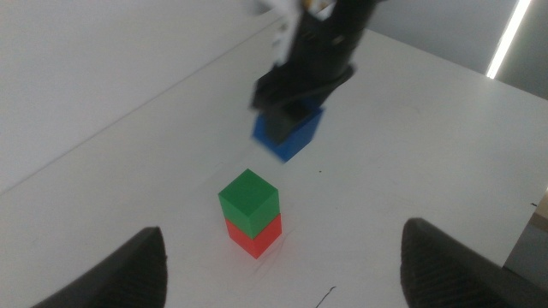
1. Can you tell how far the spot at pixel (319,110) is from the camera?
Roughly 36.2 centimetres.
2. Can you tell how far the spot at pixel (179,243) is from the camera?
Roughly 55.3 centimetres.
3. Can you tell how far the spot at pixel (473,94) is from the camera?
Roughly 68.9 centimetres.
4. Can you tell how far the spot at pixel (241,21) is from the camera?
Roughly 81.2 centimetres.
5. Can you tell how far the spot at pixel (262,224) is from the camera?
Roughly 46.8 centimetres.
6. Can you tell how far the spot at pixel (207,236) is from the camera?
Roughly 55.6 centimetres.
